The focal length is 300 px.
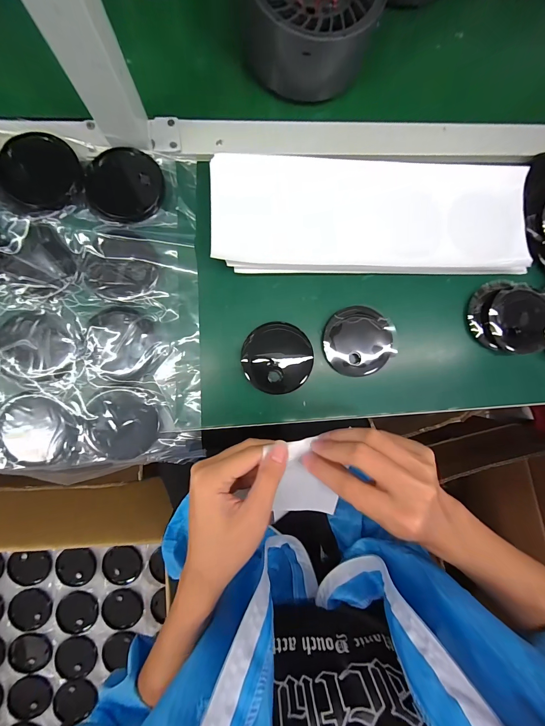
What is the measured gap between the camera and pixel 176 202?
320 millimetres

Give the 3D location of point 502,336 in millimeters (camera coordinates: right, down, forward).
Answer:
(260, -30, 336)

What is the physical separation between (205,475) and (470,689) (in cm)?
23.4

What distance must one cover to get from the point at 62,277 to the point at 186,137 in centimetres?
20.3

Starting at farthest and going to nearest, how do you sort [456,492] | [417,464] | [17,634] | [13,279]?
[456,492] > [17,634] > [13,279] > [417,464]

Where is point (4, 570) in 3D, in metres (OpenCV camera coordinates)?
(-0.520, 0.403, 0.575)

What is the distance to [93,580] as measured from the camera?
0.590 m

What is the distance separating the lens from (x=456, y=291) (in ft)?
1.134

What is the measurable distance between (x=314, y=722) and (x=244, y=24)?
64.3 centimetres

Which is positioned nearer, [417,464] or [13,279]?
[417,464]

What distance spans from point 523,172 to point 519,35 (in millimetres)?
503

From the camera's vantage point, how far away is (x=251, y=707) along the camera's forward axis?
0.195m

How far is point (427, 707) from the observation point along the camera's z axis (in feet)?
0.660

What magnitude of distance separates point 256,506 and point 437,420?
1.377 ft

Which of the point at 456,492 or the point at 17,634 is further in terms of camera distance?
the point at 456,492

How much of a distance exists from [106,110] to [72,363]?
233mm

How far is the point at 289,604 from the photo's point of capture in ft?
1.192

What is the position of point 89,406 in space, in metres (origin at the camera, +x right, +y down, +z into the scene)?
(-0.186, 0.044, 0.300)

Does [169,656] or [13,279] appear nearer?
[169,656]

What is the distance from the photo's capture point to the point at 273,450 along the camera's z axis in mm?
263

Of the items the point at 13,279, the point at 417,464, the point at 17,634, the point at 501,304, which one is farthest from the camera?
the point at 17,634

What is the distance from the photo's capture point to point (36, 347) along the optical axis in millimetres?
299

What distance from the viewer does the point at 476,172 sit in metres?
0.366
